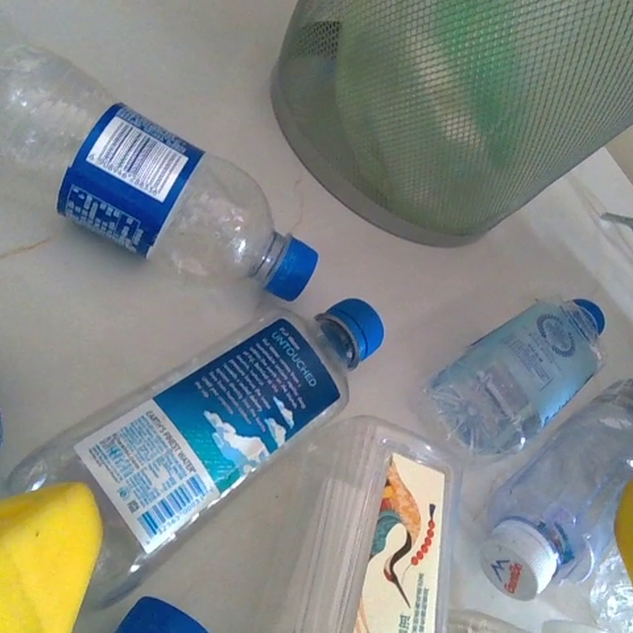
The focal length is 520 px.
If paint floods the photo upward from the bottom, does the blue-labelled bottle at (495, 398) stay clear of it longer than the white cap at (518, 557)? -> yes
Suppose the left side of the image were blacked out. Would the white cap at (518, 557) be hidden? -> no
As a diptych made by cutting this image in two, which panel shows the white cap at (518, 557), right or left? -> right
